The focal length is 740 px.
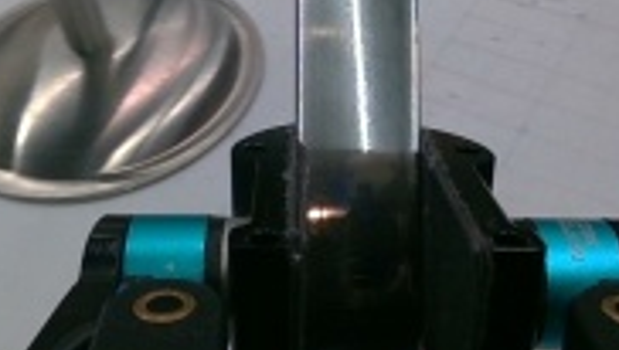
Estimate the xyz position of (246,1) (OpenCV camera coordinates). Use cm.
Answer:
(-3.1, -8.5, 36.1)

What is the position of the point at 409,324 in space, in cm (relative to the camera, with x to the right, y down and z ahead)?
(1.2, 1.9, 9.3)

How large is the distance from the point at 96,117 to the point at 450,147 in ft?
0.746

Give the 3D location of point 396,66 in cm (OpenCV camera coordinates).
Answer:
(1.1, -1.4, 9.7)

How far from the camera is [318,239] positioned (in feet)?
0.310

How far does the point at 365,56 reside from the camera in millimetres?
97

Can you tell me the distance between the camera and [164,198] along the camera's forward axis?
0.282 meters

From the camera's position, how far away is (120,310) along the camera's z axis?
0.069 metres

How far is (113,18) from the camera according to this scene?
0.337m

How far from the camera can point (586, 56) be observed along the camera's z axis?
0.324m

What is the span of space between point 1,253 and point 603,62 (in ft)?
0.843

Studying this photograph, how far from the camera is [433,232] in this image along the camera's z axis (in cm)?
9.1

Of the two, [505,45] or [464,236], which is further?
[505,45]

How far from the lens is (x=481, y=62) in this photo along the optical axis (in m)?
0.324

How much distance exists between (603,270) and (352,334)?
0.030m

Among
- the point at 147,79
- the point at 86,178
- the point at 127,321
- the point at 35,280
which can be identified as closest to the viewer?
the point at 127,321

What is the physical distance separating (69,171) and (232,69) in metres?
0.083

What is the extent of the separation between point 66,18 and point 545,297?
0.267m

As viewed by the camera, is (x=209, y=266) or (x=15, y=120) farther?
(x=15, y=120)

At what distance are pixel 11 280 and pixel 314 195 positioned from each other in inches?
7.93

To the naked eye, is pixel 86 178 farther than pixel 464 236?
Yes

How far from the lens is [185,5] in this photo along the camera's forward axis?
348 mm

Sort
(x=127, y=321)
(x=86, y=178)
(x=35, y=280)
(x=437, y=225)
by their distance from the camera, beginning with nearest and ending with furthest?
(x=127, y=321)
(x=437, y=225)
(x=35, y=280)
(x=86, y=178)
